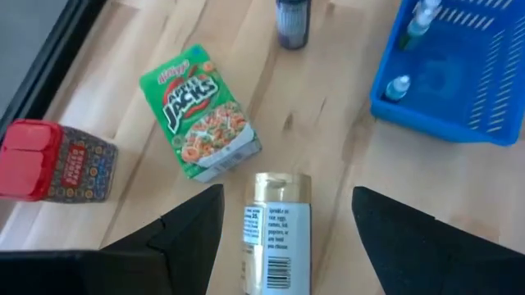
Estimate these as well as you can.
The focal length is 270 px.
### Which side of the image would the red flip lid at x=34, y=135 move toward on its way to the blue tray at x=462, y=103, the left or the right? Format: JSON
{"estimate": "right"}

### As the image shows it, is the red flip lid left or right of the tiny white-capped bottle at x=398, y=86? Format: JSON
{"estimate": "left"}

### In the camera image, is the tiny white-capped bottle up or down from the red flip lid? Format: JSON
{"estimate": "up"}

